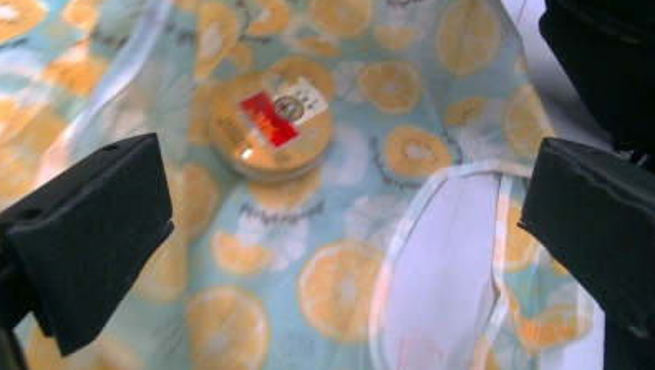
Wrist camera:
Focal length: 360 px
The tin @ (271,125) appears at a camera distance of 204 mm.
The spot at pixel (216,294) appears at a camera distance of 179 mm.
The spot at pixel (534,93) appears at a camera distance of 226 mm.
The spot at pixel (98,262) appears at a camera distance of 64 mm.
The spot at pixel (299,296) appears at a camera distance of 188 mm.
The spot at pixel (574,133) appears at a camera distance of 293 mm.
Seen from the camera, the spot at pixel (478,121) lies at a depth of 246 mm.
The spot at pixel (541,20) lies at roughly 238 mm from the camera.
